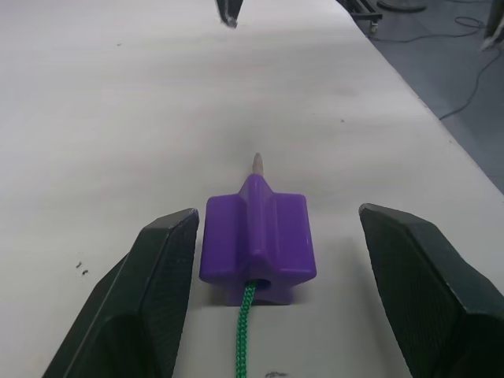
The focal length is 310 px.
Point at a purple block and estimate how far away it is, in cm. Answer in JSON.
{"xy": [257, 238], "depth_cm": 7.7}
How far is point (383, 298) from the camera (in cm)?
9.3
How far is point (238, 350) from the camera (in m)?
0.087
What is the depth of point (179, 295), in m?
0.076
